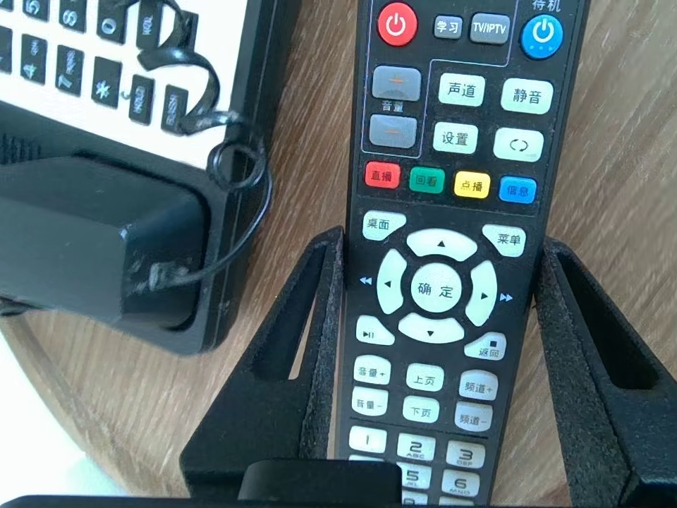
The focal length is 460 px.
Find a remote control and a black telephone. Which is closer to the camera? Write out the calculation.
Remote control: pixel (443, 176), depth ≈ 11.4 cm
Black telephone: pixel (91, 85), depth ≈ 15.5 cm
Compare the depths: 11.4 < 15.5
Answer: remote control
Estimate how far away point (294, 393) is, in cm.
7.8
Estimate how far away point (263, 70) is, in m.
0.149
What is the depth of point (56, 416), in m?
0.254
